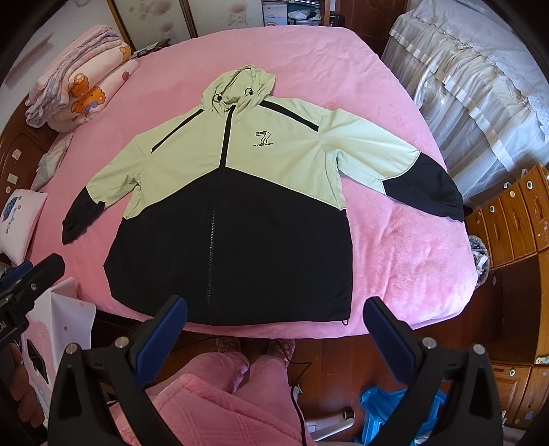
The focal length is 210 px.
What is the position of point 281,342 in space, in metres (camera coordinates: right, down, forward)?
(0.025, 0.429, 0.781)

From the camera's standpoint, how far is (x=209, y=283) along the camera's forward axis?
0.392 metres

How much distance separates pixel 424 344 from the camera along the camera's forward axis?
6.3 cm

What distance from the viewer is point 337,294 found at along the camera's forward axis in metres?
0.379

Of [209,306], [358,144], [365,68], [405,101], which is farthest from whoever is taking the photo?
[365,68]

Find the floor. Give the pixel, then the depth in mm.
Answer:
(336,366), 802 mm

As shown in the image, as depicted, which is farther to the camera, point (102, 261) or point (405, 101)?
point (405, 101)

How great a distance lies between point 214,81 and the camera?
59.2 centimetres

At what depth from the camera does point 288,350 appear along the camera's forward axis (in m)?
0.766

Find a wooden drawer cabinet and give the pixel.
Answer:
(515, 220)

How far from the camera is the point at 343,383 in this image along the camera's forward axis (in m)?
0.769

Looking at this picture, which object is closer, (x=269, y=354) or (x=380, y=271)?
(x=380, y=271)

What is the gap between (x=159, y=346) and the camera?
0.075 meters

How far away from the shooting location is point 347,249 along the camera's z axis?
399mm

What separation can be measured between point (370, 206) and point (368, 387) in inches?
34.82

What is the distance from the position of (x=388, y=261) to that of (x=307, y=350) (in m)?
0.631

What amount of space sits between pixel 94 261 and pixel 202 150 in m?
0.444

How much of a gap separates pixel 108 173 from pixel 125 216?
0.229 m

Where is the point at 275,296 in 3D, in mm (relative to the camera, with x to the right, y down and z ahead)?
(0, 111, 382)
